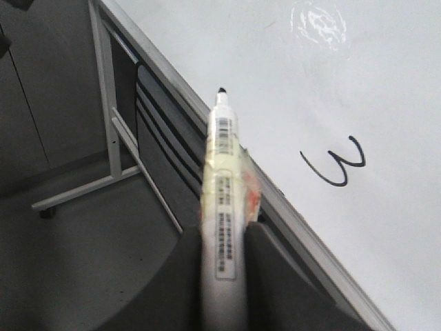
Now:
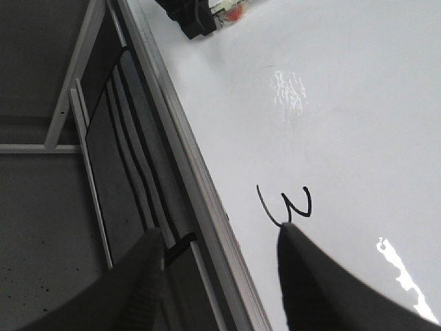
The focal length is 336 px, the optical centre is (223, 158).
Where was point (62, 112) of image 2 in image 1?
[114, 142]
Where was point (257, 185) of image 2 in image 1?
[300, 151]
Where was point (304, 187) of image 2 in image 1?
[349, 137]
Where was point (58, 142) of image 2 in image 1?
[121, 168]
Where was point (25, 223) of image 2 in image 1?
[122, 248]
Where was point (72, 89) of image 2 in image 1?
[113, 118]
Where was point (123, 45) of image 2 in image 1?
[135, 61]
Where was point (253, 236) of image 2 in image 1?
[313, 204]
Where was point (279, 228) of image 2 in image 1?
[337, 187]
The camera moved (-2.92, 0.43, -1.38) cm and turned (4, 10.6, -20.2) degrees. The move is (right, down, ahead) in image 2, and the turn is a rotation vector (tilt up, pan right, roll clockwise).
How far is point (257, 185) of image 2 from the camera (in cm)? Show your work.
Match in image 1: (300, 151)
Lens distortion: small
Corrected for the turn = (300, 151) rotated by (-4, -10.6, 20.2) degrees = (232, 190)
Parallax in x = 232 - 257 = -25 px
Pixels from centre = 232 - 223 = 9 px
Depth = (focal length * move right - pixels from centre * move ahead) / parallax = (336 * (-2.92) - 9 * (-1.38)) / (-25) = (-981.12 - (-12.42)) / (-25) = -968.7 / (-25) = 38.7 cm
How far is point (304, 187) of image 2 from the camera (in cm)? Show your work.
Match in image 1: (349, 137)
Lens distortion: small
Corrected for the turn = (349, 137) rotated by (-4, -10.6, 20.2) degrees = (279, 193)
Parallax in x = 279 - 304 = -25 px
Pixels from centre = 279 - 223 = 56 px
Depth = (focal length * move right - pixels from centre * move ahead) / parallax = (336 * (-2.92) - 56 * (-1.38)) / (-25) = (-981.12 - (-77.28)) / (-25) = -903.84 / (-25) = 36.2 cm
